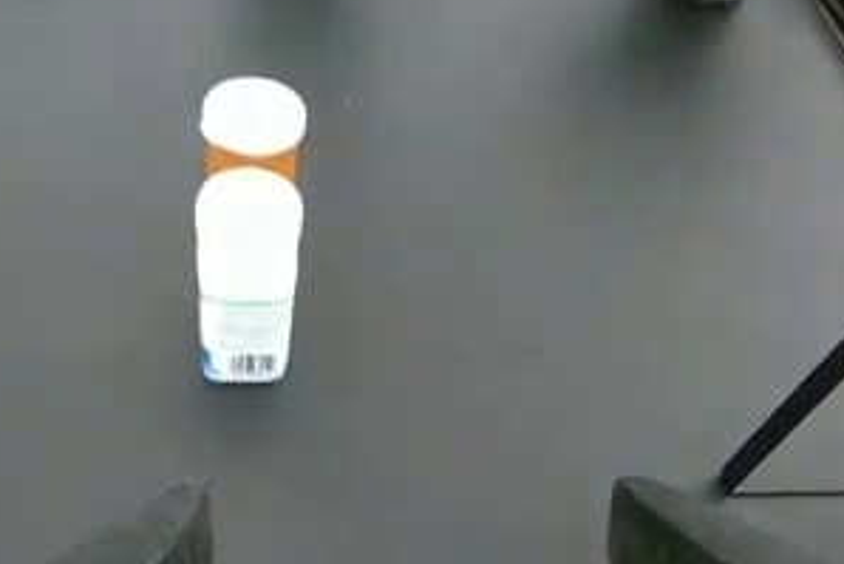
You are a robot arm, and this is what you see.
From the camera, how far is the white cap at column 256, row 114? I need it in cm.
40.2 cm.

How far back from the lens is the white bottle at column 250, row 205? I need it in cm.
It's 34.1 cm away.

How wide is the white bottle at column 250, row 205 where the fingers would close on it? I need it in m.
About 0.037 m, judging by the image.

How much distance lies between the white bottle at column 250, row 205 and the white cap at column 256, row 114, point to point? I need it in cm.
Just about 7.9 cm.

